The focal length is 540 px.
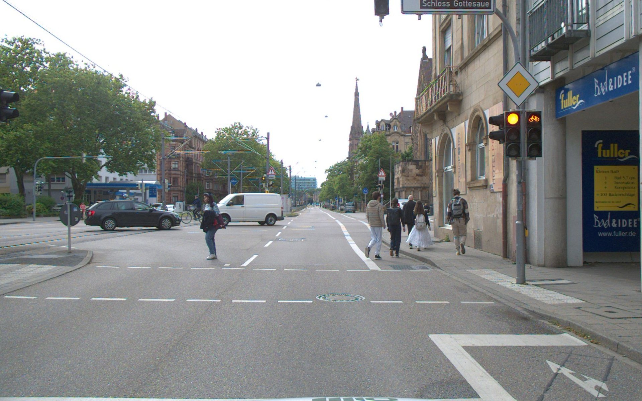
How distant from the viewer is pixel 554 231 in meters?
12.1

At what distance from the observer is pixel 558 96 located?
1207cm

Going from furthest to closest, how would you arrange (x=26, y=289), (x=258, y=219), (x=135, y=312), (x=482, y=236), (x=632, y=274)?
(x=258, y=219)
(x=482, y=236)
(x=632, y=274)
(x=26, y=289)
(x=135, y=312)

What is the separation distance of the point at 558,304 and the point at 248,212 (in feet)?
87.6

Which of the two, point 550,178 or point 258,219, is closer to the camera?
point 550,178

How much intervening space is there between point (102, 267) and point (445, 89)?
38.9 ft

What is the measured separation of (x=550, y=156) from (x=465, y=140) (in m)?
5.26

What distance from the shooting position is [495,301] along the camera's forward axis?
8.18 meters

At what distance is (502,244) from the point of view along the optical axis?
14.1m

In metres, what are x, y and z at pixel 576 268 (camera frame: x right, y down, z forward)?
(5.41, 1.46, 11.66)

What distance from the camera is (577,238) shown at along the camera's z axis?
1229 cm

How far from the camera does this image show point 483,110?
15.5 meters

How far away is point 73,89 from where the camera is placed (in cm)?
6408

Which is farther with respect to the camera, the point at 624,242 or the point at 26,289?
the point at 624,242

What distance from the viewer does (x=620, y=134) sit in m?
12.3

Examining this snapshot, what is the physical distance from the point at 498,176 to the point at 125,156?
70657 millimetres

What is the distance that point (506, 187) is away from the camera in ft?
44.3

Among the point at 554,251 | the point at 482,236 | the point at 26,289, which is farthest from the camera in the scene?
the point at 482,236

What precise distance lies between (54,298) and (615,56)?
10.8 m

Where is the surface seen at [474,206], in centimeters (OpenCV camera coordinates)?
(452, 25, 1645)

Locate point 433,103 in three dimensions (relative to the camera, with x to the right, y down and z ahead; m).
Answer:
(3.96, -3.30, 19.97)

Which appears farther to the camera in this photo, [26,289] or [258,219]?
[258,219]

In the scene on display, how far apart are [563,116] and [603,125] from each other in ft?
3.81
